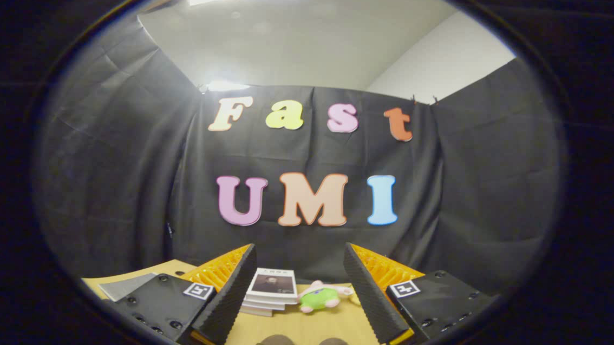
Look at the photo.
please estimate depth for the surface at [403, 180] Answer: approximately 0.951 m
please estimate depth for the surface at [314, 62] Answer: approximately 2.372 m
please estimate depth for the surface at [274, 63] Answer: approximately 2.331 m
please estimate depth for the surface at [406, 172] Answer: approximately 0.964 m
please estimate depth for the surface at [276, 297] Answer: approximately 0.412 m
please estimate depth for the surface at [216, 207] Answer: approximately 0.922 m
